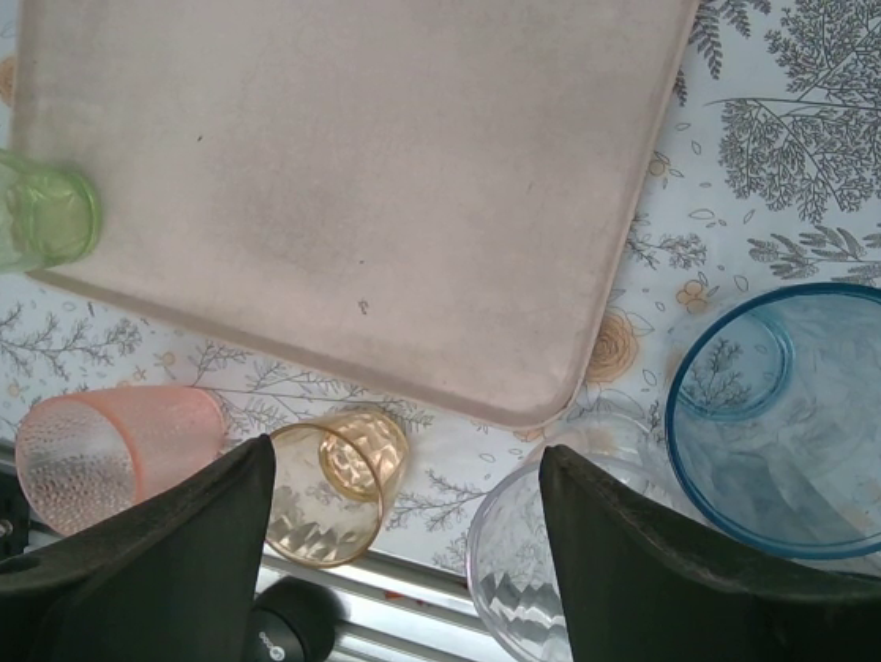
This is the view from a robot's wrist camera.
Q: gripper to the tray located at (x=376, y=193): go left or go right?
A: Left.
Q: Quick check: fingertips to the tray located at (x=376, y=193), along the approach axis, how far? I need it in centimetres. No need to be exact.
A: Roughly 22 centimetres.
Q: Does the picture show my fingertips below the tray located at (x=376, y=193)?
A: Yes.
